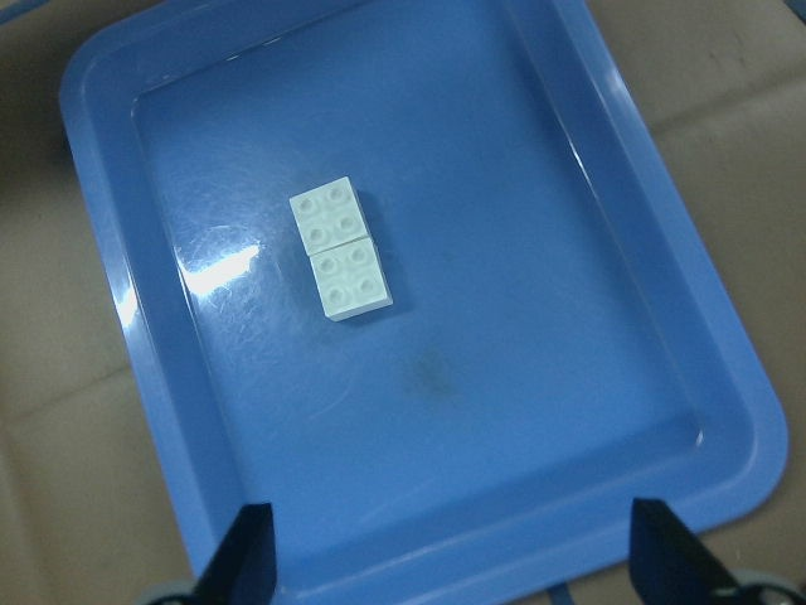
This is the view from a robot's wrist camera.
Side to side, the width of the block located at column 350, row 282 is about 3.2 centimetres.
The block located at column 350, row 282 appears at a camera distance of 28.3 centimetres.
